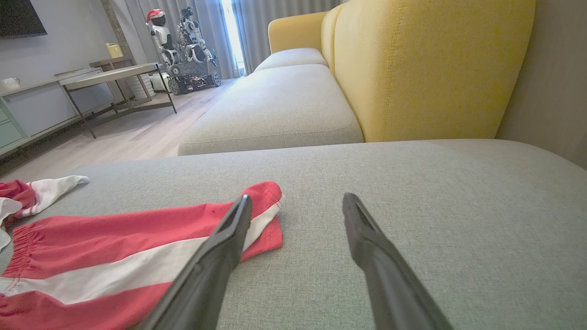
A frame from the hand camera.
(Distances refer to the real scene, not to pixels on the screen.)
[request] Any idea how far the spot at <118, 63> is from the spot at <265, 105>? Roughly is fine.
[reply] Around 2.8 metres.
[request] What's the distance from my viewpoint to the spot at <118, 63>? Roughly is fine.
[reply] Around 2.5 metres.
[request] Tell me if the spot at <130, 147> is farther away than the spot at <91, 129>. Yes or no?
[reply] No.
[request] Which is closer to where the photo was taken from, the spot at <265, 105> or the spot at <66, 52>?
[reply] The spot at <265, 105>.
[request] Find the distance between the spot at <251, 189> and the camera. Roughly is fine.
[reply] Around 0.3 metres.
